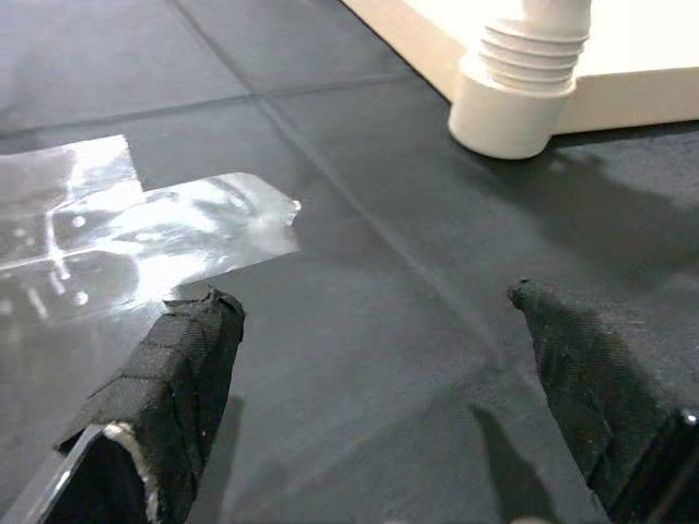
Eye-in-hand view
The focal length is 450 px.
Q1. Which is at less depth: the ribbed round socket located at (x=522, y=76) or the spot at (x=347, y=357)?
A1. the spot at (x=347, y=357)

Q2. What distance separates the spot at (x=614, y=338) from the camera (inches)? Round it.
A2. about 3in

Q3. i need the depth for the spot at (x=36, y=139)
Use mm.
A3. about 226mm

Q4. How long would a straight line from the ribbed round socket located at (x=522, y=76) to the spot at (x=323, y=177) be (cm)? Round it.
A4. about 10cm

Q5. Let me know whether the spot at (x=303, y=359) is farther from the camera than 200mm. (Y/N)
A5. N

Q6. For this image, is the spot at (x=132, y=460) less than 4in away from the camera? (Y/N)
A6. Y

